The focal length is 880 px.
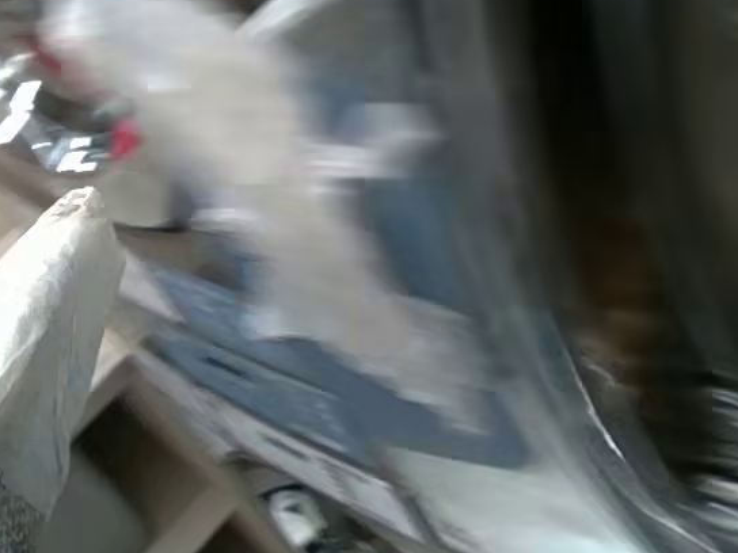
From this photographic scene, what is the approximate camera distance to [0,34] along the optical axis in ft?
2.037

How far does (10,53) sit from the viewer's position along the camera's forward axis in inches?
25.48

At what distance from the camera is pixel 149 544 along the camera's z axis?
1.429 metres

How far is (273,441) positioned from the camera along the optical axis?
78.4cm

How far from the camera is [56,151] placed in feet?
2.231

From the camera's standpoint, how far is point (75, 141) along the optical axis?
2.165ft
